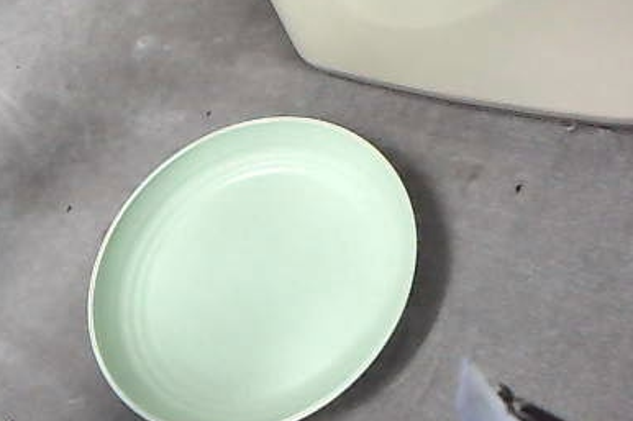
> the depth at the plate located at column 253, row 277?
42.6 cm
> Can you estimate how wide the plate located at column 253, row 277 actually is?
19.6 cm
